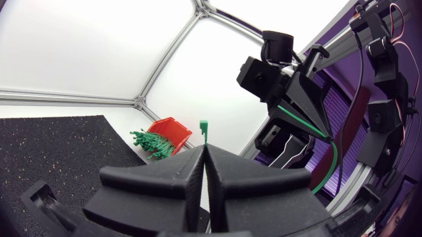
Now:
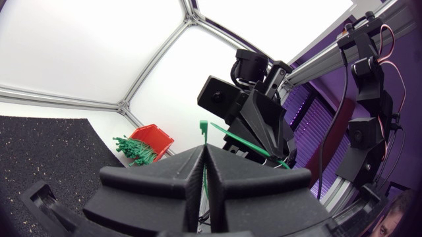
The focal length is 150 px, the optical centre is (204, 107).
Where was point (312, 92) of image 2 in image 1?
[328, 80]
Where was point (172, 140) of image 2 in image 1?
[190, 132]
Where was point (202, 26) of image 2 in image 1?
[213, 18]
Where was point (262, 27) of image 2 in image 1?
[274, 15]
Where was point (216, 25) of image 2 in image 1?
[228, 15]
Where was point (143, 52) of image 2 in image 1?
[156, 46]
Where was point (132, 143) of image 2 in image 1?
[149, 137]
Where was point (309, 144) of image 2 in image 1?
hidden
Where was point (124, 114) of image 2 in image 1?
[141, 109]
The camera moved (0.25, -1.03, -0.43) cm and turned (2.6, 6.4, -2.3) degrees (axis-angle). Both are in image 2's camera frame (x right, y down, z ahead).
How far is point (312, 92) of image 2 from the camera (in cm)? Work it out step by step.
Same point in image 1: (328, 80)
Lens distortion: too large to triangulate
Depth ≈ 225.8 cm
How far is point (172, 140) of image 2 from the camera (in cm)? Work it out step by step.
Same point in image 1: (190, 132)
Lens distortion: small
Corrected for the turn = (190, 132) rotated by (-2.6, -6.4, 2.3) degrees = (171, 139)
Shift in x = 171 - 172 = -1 px, too small to triangulate
Depth ≈ 72.7 cm
